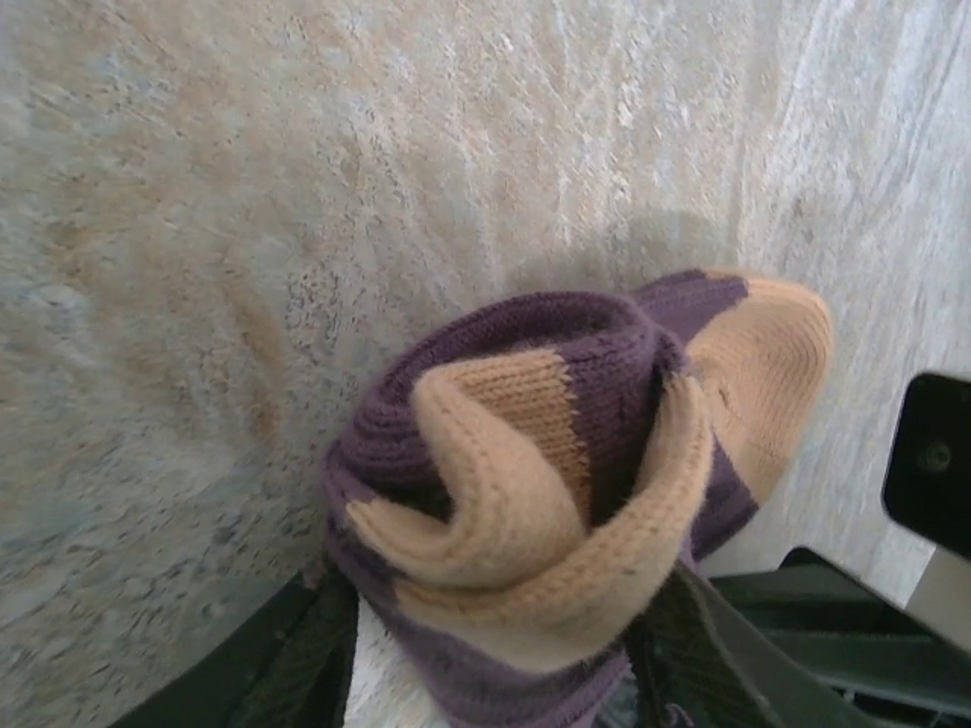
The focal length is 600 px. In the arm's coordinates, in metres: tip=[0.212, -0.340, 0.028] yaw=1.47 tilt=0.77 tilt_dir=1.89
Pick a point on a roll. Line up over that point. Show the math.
Roll: pixel (531, 501)
Going straight down, the gripper lands at: (492, 571)
Gap right in the picture ≈ -0.010 m (measured in the arm's xy plane; from this camera angle, the point appears right of the landing spot)
Gap up in the picture ≈ 0.021 m
Picture right, in the arm's axes = (cos(yaw), sin(yaw)) = (cos(1.47), sin(1.47)) = (0.101, 0.995)
Picture up, in the arm's axes = (-sin(yaw), cos(yaw)) = (-0.995, 0.101)
Move = gap right × picture right + gap up × picture up = -0.010 × (0.101, 0.995) + 0.021 × (-0.995, 0.101) = (-0.022, -0.008) m
Target = tip + move = (0.212, -0.340) + (-0.022, -0.008) = (0.190, -0.348) m
Distance to move = √((-0.022)² + (-0.008)²) = 0.023 m
Lined up to begin with (within 0.02 m)? 0.023 ≥ 0.02, so no
